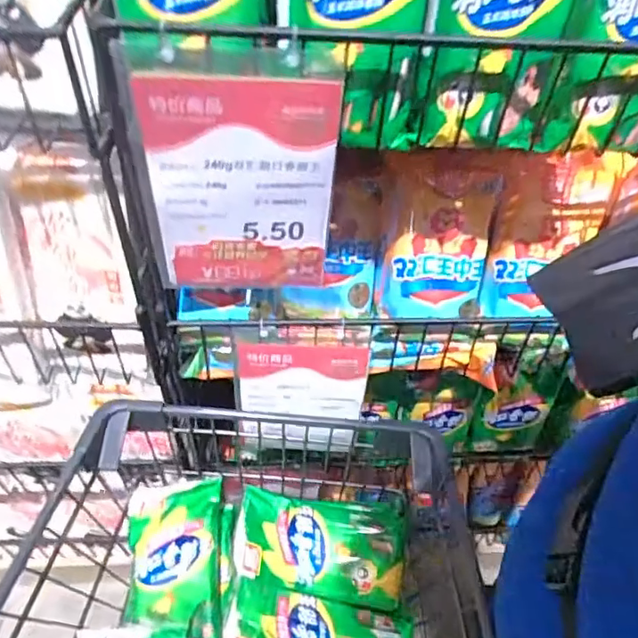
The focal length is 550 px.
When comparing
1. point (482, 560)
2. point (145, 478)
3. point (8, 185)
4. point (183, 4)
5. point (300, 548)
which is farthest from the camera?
point (482, 560)

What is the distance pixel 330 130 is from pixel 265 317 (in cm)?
23.6

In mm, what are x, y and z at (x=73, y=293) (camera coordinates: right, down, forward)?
(-254, -26, 565)

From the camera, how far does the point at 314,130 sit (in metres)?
0.40

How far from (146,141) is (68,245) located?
0.606 ft

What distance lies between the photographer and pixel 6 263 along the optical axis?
20.47 inches

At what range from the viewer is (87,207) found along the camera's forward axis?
0.50 meters

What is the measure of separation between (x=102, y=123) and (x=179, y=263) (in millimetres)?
131

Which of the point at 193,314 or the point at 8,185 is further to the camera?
the point at 193,314

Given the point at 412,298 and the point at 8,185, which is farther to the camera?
the point at 412,298

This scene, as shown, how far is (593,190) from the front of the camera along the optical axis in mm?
576

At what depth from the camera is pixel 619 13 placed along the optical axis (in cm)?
36.9

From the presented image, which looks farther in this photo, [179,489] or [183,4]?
[179,489]

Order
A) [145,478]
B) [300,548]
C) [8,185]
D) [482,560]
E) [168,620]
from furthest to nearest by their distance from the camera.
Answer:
1. [482,560]
2. [145,478]
3. [300,548]
4. [168,620]
5. [8,185]

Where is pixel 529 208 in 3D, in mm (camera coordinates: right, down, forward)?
(221, -117, 575)

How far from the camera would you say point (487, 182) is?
1.832 ft

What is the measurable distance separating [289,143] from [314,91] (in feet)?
0.14

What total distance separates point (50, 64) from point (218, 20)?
15.0 centimetres

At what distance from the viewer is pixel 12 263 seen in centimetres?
52.4

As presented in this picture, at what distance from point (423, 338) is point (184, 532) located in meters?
0.34

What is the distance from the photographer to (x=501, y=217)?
571 millimetres

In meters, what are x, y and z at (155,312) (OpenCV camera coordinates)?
(-0.161, -0.007, 0.540)

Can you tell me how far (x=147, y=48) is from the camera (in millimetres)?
348
